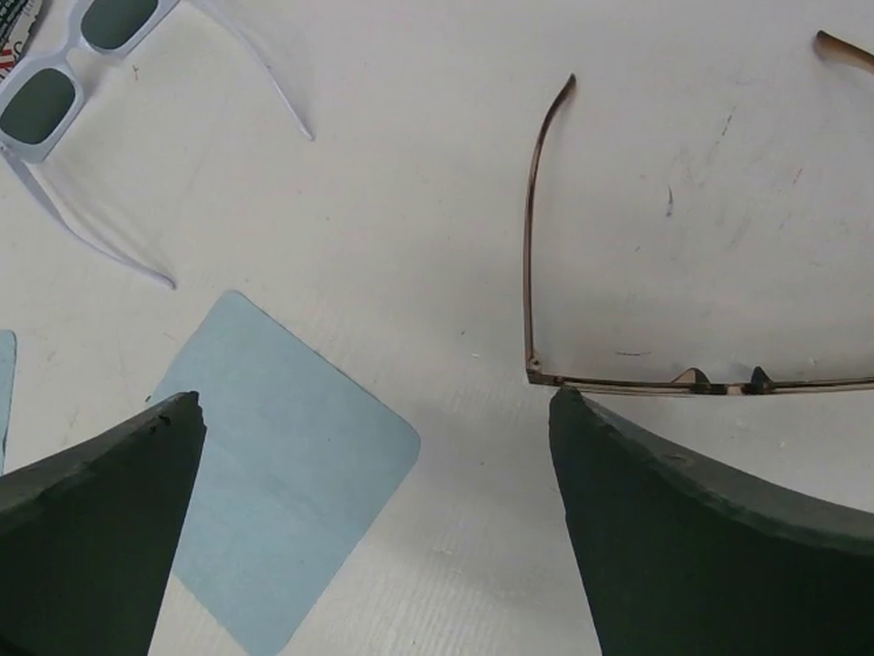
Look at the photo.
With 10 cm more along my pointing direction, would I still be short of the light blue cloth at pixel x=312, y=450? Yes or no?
no

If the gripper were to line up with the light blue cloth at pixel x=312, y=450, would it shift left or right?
left

